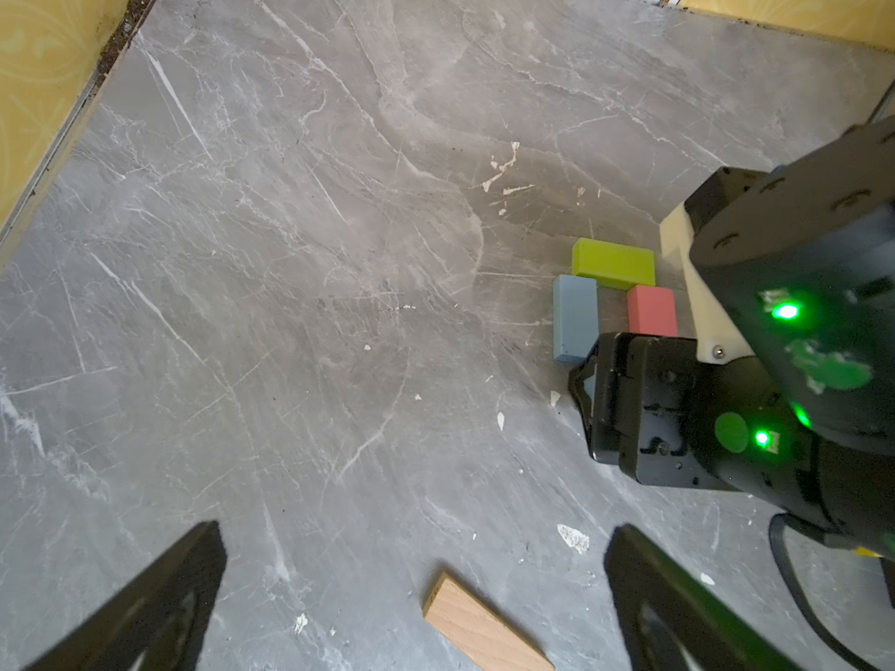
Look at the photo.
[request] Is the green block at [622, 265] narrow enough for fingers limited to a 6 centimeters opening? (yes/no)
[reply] Yes
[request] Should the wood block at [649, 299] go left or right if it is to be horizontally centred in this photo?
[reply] Left
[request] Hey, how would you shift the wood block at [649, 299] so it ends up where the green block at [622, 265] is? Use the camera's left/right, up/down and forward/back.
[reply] Left: 1.5 centimeters; up: 2.5 centimeters; forward: 0.9 centimeters
